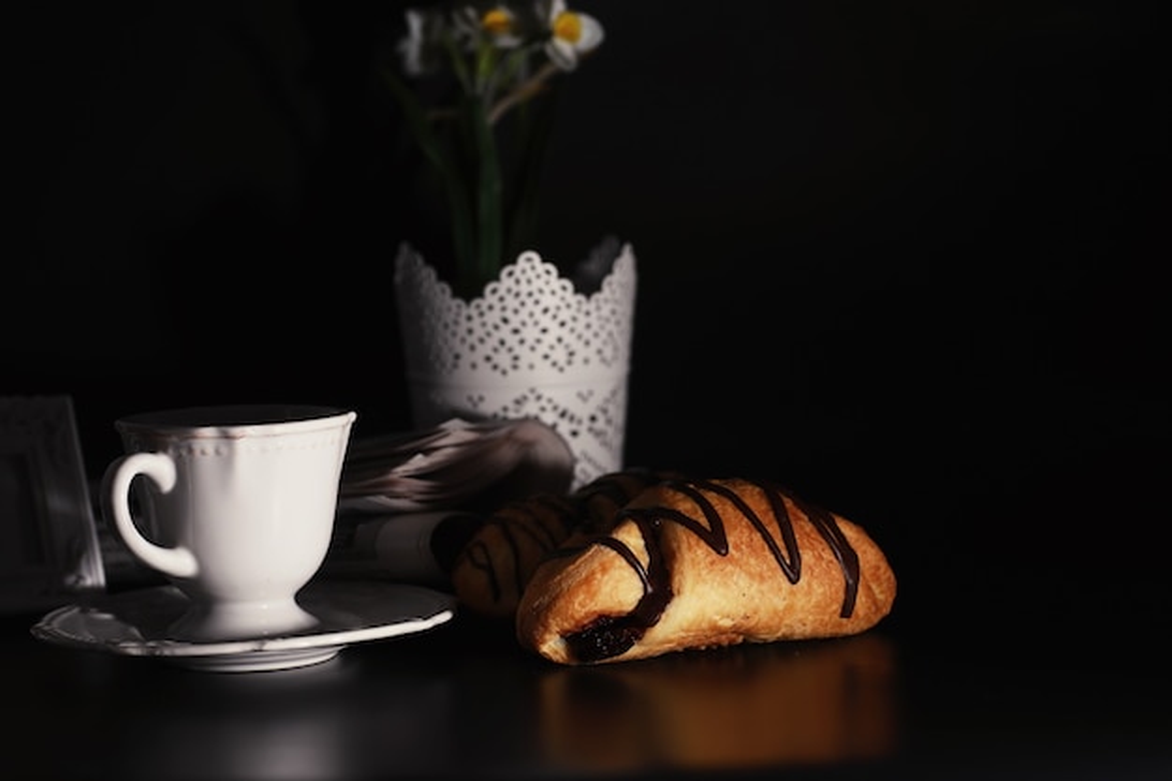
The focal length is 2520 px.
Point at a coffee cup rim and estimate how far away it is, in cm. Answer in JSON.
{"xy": [234, 420], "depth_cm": 92.6}
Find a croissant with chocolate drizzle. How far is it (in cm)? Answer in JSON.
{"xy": [704, 577], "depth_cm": 88.3}
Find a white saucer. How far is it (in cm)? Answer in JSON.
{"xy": [261, 652], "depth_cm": 86.9}
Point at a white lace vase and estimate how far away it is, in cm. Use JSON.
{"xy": [527, 349], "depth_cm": 111.5}
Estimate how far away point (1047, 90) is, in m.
1.23
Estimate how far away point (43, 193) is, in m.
1.19
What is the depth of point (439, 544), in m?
0.99
